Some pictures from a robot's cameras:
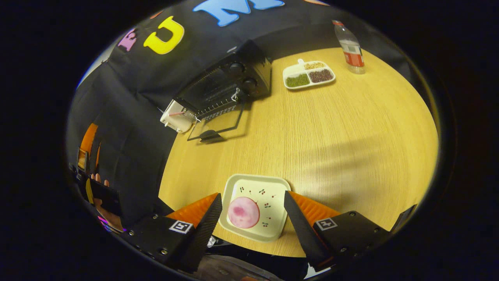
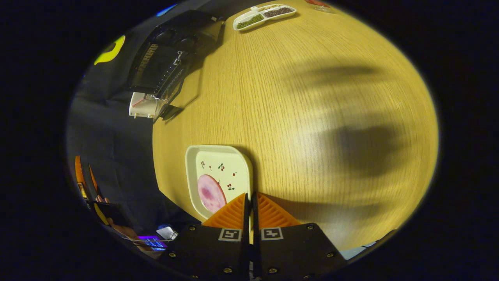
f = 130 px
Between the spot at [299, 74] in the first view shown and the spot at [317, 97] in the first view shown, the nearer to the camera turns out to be the spot at [317, 97] in the first view shown.
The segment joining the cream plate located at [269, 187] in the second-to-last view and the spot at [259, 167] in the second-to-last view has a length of 0.059 metres.
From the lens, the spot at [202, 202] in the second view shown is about 0.213 metres away.
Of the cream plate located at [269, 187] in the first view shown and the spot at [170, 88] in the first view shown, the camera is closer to the cream plate located at [269, 187] in the first view shown.
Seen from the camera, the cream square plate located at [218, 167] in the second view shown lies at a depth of 0.185 metres.
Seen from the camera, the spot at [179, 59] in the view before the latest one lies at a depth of 0.460 metres.
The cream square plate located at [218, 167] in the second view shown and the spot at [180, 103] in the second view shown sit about 0.251 metres from each other.
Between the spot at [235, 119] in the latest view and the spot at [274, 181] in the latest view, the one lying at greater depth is the spot at [235, 119] in the latest view.
